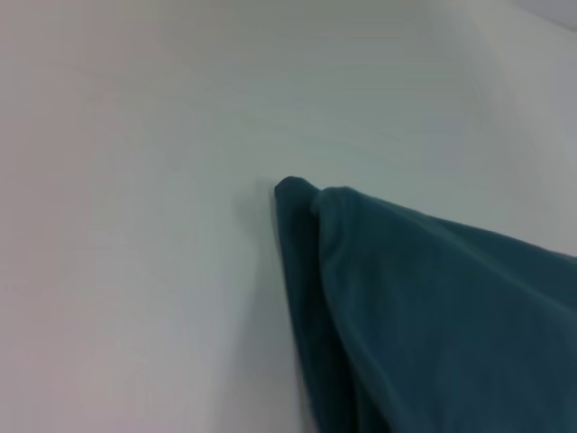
deeper of the spot at pixel (566, 350) and the spot at pixel (376, 26) = the spot at pixel (376, 26)
the shirt at (433, 315) distance to camera = 31.2 centimeters
depth at the spot at pixel (77, 220) = 26.6 centimeters
